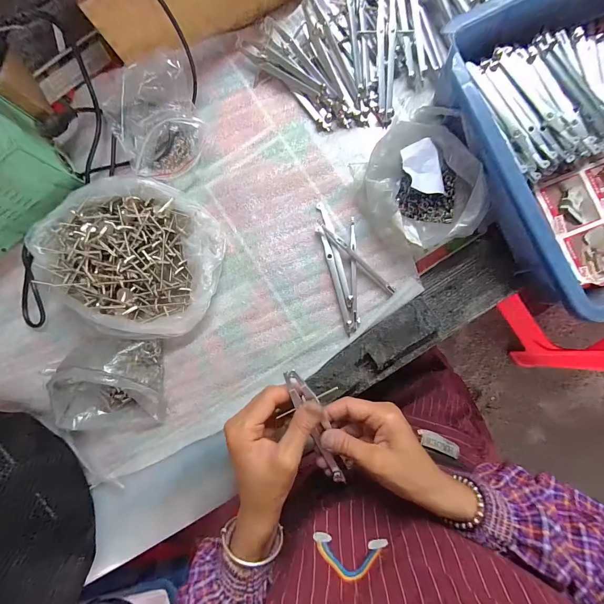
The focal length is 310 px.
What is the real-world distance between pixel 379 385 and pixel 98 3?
0.52m

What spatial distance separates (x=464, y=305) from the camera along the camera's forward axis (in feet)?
1.15

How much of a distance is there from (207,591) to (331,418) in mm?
185

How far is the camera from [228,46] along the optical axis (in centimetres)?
36.6

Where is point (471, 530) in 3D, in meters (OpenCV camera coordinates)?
(0.145, 0.196, 0.269)

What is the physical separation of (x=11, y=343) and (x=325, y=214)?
16.00 inches

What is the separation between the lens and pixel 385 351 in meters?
0.34

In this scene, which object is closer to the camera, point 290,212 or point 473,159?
point 473,159

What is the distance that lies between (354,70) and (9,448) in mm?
549

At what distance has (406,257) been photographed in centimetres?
35.4

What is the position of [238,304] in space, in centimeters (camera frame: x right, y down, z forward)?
(-7.3, 0.3, 36.3)

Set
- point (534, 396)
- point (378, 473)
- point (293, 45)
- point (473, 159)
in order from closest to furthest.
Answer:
point (378, 473) → point (473, 159) → point (293, 45) → point (534, 396)

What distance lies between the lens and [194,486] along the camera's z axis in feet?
1.20

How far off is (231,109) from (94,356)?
0.32 metres

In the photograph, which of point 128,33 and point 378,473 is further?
point 128,33

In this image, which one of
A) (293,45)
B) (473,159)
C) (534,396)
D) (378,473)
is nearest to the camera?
(378,473)

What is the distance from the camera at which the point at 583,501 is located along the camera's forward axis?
0.33m

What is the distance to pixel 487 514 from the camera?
10.37 inches

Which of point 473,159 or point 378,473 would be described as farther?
point 473,159

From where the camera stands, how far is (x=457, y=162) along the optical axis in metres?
0.32

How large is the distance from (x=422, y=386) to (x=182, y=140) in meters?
0.46

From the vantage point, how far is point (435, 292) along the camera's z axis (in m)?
0.35

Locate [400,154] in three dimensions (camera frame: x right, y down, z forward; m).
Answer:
(0.101, -0.152, 0.324)
